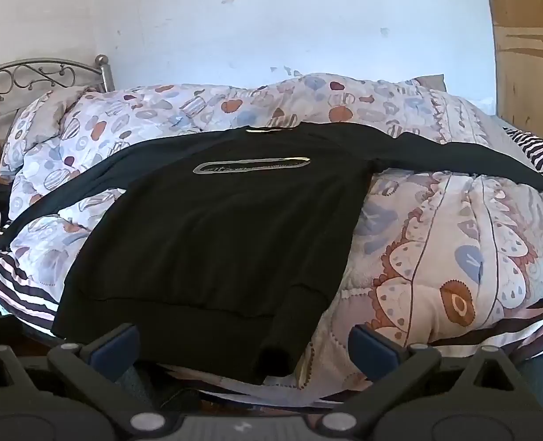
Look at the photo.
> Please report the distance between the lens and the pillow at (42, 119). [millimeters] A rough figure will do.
It's 845 millimeters away.
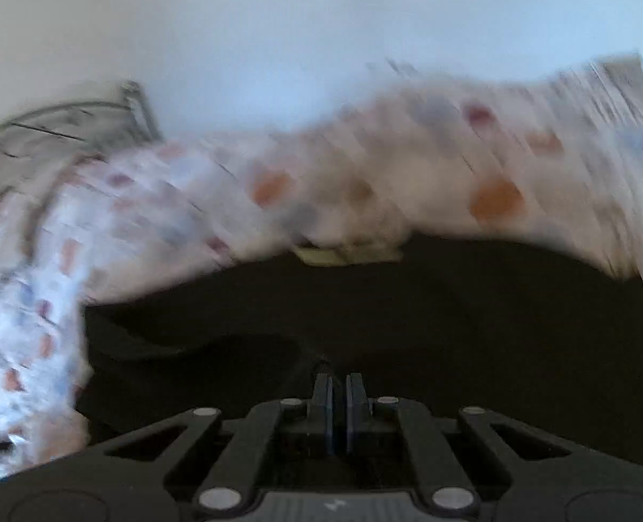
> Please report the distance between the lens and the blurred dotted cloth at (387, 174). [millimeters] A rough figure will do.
It's 500 millimeters away.
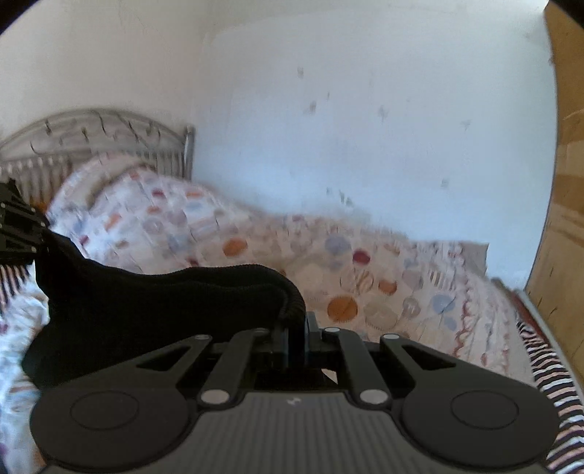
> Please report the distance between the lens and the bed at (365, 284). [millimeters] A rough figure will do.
It's 562 millimeters away.
